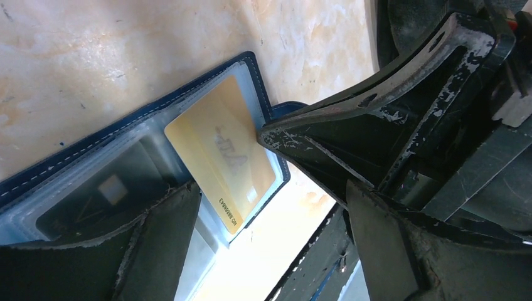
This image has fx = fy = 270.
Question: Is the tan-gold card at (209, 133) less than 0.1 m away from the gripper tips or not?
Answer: yes

